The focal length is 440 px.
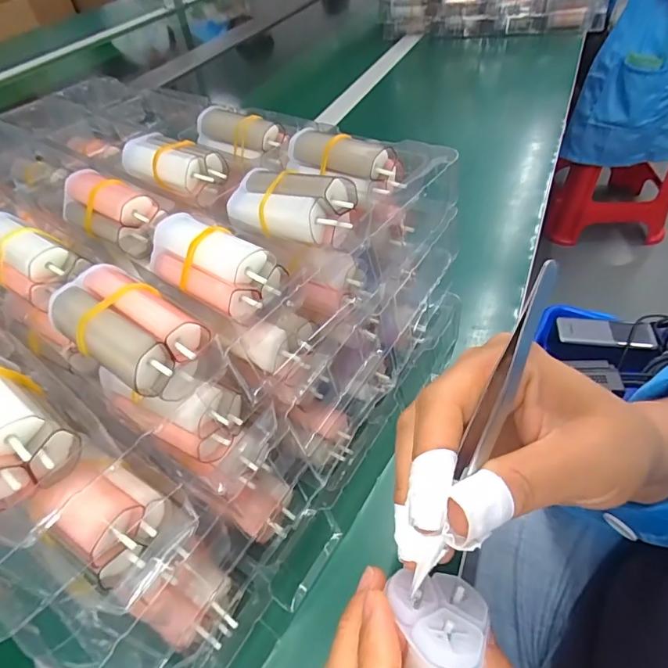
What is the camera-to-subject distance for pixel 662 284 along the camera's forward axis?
1.400 metres

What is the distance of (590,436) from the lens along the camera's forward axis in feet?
0.507

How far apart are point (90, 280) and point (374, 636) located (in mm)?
174

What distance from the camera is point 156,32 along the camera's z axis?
7.045 ft

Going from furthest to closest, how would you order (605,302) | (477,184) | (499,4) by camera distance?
(605,302) → (477,184) → (499,4)

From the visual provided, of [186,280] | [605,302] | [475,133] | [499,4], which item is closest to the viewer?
[186,280]

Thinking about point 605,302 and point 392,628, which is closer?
point 392,628

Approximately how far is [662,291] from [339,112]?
3.802 ft

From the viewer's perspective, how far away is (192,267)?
0.200 m

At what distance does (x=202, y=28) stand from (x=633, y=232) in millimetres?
1642

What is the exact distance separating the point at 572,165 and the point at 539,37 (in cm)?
64.7

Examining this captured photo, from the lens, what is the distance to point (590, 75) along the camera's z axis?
123.2 centimetres

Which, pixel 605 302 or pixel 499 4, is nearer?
pixel 499 4

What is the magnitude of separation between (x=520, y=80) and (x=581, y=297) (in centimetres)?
82.1

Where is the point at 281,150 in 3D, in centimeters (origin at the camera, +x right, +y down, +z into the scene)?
(-3.4, -12.1, 29.2)

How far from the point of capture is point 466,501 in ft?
0.469

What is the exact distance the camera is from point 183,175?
0.265 m

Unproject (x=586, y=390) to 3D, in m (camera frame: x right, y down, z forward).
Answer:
(0.094, 0.021, 0.165)

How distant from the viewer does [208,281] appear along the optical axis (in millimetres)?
195

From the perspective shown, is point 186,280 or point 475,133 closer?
point 186,280

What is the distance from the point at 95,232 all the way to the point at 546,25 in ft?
3.025

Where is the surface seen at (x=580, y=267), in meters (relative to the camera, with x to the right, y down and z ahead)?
(0.800, -0.214, 1.432)

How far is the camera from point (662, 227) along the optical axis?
4.685ft
